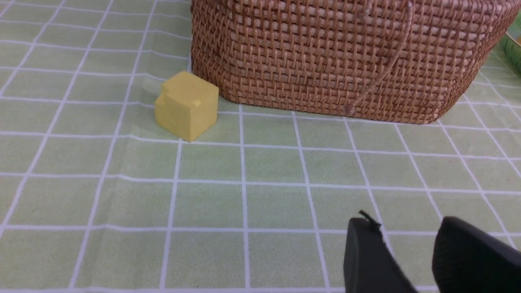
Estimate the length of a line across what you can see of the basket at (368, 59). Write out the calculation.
True size ≈ 25.5 cm
Opposite edges: (192, 62), (483, 62)
Size in the image = 483 - 192 = 291 px
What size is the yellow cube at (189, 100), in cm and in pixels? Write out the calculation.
True size ≈ 4.8 cm
Opposite edges: (173, 133), (201, 78)
Size in the image = √((201 - 173)² + (133 - 78)²) = 62 px
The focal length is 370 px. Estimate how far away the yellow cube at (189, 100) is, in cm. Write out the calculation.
Depth = focal length · true size / size in the image = 370 · 4.8 / 62 = 28.6 cm
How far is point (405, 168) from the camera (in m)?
0.303
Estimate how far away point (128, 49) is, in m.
0.362
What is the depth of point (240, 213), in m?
0.247
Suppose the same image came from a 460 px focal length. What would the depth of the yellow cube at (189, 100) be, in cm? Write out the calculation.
Depth = focal length · true size / size in the image = 460 · 4.8 / 62 = 35.6 cm
